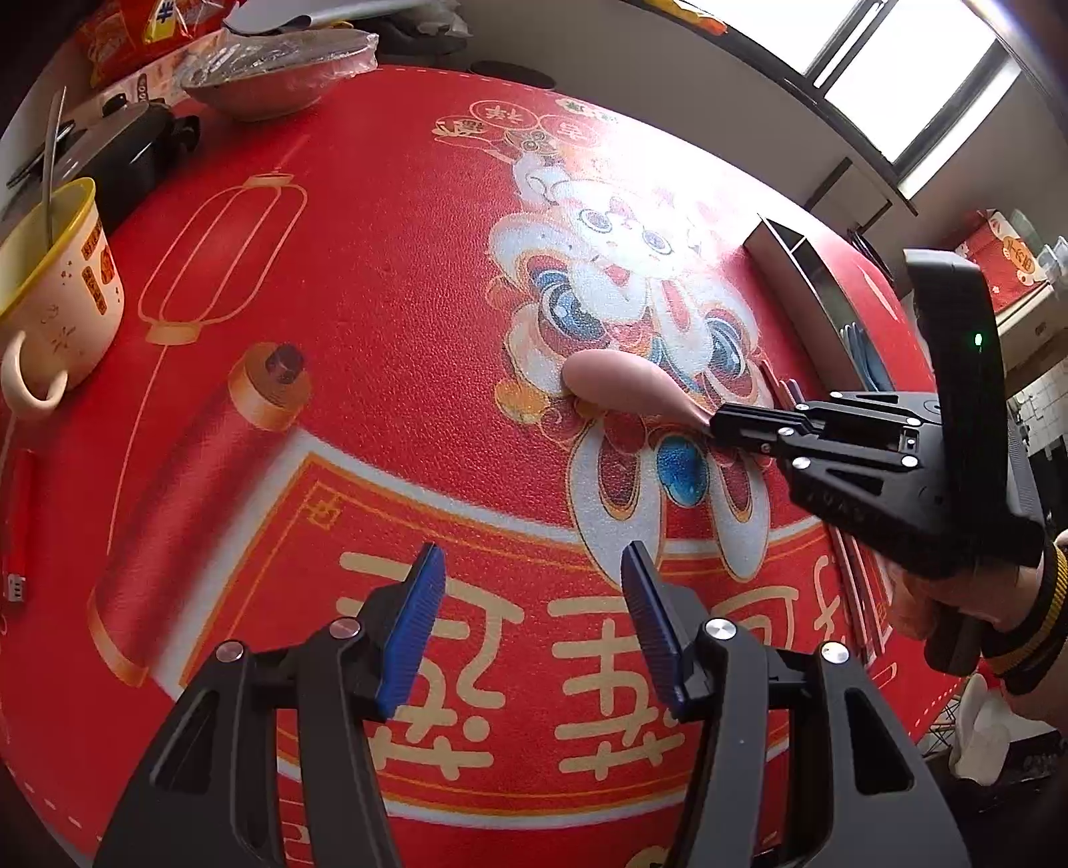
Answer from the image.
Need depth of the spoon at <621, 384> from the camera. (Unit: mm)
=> 193 millimetres
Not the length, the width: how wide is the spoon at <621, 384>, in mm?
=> 29 millimetres
